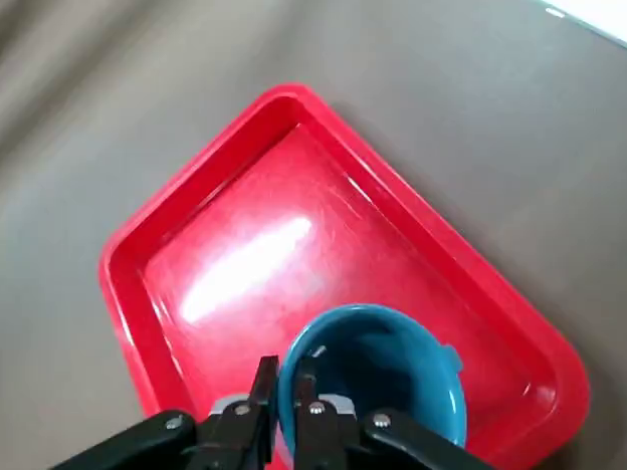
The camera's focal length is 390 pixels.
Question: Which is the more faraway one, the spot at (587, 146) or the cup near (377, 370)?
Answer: The spot at (587, 146)

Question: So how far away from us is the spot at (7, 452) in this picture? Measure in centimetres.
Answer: 38.1 cm

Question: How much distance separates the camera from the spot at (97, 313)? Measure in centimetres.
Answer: 39.2 cm

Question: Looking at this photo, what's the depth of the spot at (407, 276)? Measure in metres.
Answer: 0.279 m

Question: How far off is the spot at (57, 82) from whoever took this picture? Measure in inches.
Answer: 22.6 in

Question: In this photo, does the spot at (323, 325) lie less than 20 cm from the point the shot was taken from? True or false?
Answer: True

